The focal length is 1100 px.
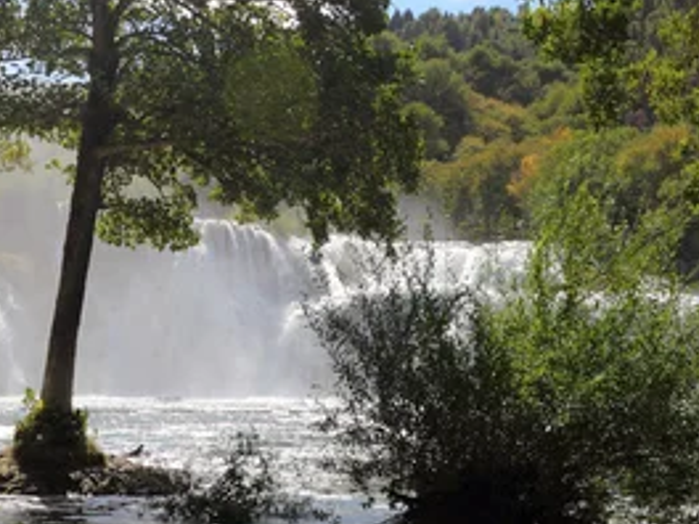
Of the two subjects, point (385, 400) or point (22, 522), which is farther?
point (22, 522)

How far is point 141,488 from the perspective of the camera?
18191 millimetres

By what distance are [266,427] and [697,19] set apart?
848 inches

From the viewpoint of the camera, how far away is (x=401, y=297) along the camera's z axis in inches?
504

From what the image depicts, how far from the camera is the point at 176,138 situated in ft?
67.1

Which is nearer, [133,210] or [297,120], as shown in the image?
[297,120]

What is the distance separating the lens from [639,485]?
454 inches

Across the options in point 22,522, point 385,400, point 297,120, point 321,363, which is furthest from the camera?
point 321,363

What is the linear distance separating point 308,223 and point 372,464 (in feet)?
30.5

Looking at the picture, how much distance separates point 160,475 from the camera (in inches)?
730

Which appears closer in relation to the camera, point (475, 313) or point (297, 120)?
point (475, 313)

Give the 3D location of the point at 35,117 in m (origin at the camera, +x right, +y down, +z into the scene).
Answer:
(-5.91, -2.71, 20.67)

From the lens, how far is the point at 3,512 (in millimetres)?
15363

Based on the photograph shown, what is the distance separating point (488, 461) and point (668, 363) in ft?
6.86

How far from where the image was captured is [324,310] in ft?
42.3

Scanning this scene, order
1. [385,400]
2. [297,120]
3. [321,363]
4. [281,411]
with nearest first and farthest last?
[385,400] < [297,120] < [281,411] < [321,363]

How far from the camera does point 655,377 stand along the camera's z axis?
1126 cm

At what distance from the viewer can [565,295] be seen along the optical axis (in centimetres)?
1202

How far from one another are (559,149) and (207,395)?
39336 millimetres

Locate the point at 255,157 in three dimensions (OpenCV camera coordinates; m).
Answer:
(-1.75, -1.93, 20.52)

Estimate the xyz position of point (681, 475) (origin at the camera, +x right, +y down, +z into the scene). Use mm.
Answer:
(3431, 2208, 11470)

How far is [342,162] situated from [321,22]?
2560mm

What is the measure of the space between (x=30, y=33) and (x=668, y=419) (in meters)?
13.6
